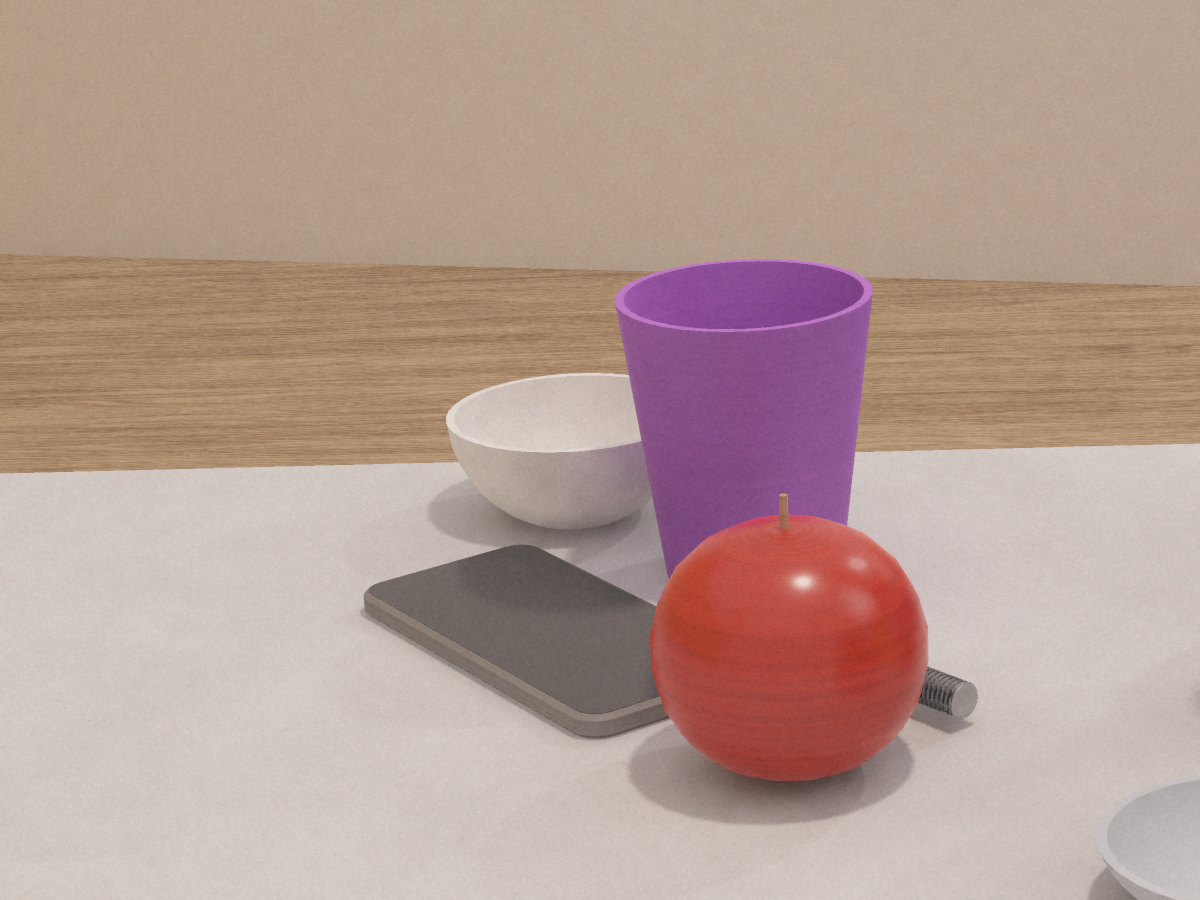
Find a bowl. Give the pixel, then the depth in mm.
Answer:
(554, 424), 1175 mm

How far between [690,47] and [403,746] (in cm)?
289.8

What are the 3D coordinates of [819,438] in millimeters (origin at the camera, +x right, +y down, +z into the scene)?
(74, -4, 1031)

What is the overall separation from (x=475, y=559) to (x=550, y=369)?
2.451m

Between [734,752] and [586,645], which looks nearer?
[734,752]

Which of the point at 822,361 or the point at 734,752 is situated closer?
the point at 734,752

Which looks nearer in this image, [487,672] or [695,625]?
[695,625]

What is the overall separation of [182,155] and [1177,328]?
133.3cm

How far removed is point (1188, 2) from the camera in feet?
11.793

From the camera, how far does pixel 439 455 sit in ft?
10.700

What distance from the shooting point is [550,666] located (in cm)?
98.6

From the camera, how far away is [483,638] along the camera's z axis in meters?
1.011

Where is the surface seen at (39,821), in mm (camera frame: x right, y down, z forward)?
(-167, 111, 916)

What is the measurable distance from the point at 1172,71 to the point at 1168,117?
5.6 centimetres

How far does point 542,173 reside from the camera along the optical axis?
3.896m

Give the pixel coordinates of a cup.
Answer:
(745,391)

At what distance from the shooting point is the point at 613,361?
11.627 ft

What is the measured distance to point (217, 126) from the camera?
13.134ft

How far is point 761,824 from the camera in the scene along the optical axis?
34.95 inches
